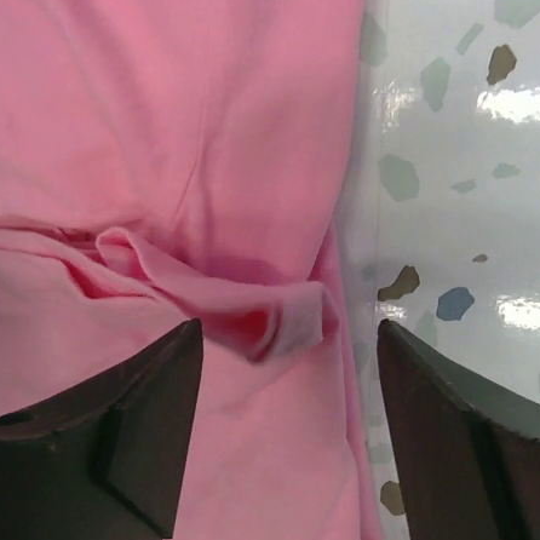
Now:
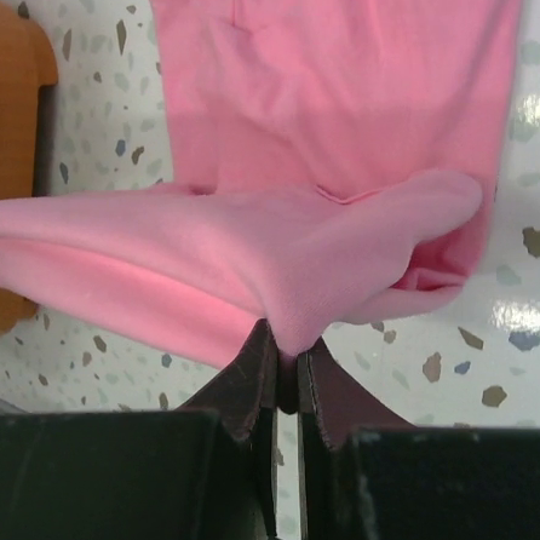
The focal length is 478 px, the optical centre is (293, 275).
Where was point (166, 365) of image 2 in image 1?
out of view
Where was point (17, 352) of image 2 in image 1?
out of view
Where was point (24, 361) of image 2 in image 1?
out of view
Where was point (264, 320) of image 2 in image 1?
moved
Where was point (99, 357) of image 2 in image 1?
out of view
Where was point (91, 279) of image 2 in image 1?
out of view
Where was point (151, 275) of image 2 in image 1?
out of view
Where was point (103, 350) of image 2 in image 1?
out of view
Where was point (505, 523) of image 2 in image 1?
on the gripper
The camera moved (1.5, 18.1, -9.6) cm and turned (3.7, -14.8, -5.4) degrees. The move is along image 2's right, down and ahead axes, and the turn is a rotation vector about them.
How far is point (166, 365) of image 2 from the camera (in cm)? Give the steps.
Match in image 1: out of view, so can't triangulate
Estimated depth ≈ 44.3 cm
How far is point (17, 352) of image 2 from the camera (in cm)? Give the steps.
Match in image 1: out of view, so can't triangulate
Estimated depth ≈ 58.4 cm
